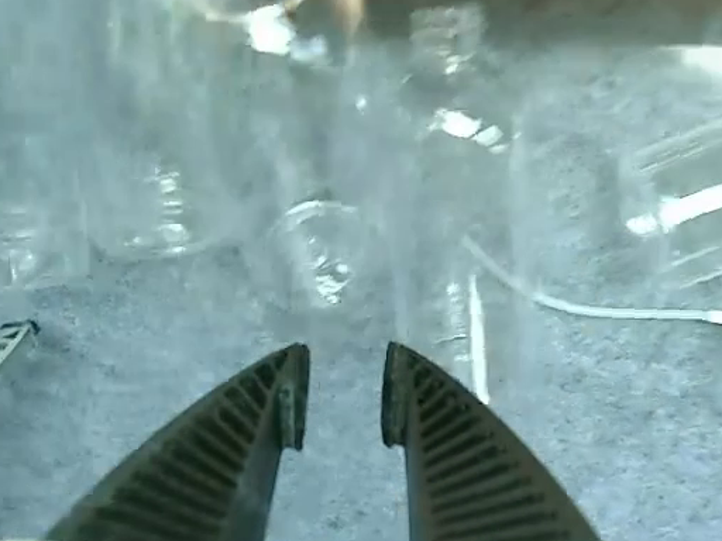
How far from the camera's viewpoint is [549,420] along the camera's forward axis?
0.797 ft

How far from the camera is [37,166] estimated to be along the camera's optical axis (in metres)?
0.202

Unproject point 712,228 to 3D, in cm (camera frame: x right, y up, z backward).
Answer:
(11.4, 1.4, -20.7)

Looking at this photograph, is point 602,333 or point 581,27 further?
point 602,333

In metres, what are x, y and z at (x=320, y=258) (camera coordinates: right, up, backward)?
(-0.014, 0.004, -0.215)

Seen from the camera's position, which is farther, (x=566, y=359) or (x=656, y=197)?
(x=566, y=359)

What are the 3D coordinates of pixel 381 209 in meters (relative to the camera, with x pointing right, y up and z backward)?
(0.007, 0.020, -0.206)

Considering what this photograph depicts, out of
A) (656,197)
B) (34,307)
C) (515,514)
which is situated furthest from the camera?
(34,307)

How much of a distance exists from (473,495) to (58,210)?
17.3 centimetres

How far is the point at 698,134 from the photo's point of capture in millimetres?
193

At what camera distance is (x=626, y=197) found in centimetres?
20.3

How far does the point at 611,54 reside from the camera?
182mm

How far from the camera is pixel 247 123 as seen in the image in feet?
0.637

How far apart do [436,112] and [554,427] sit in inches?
5.13

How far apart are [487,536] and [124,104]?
16.4cm

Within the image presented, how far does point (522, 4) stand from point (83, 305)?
0.571ft

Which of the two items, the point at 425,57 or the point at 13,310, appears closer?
the point at 425,57

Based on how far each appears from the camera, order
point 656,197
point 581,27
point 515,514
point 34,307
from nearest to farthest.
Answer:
point 515,514, point 581,27, point 656,197, point 34,307

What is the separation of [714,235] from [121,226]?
0.194m

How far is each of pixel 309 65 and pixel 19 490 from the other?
0.688 ft

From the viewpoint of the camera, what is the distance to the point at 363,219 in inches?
8.19

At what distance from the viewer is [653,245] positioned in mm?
210

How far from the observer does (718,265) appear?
8.37 inches
